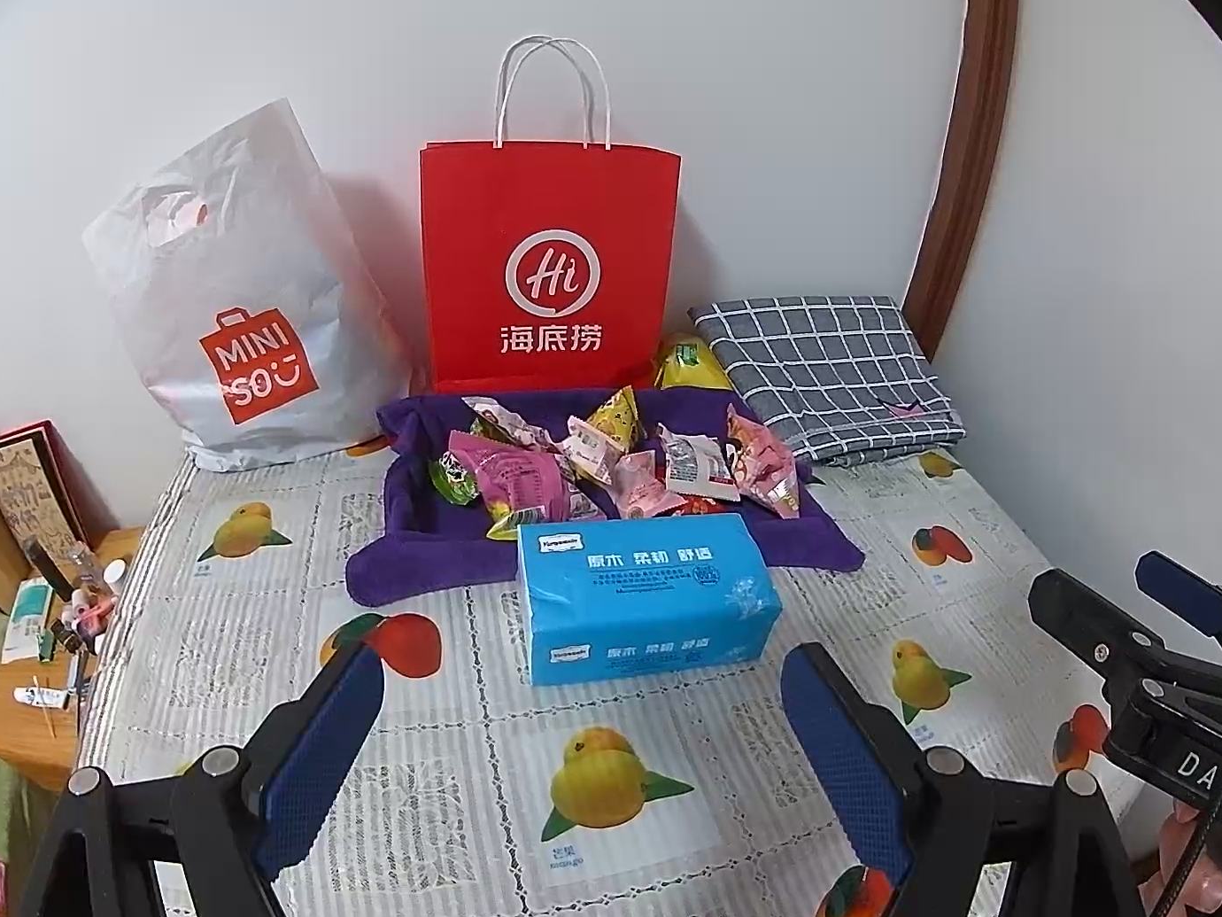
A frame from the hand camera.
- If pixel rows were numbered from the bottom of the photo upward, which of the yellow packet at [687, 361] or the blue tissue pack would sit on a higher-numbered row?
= the yellow packet
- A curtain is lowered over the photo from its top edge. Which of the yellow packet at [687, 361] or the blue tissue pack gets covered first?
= the yellow packet
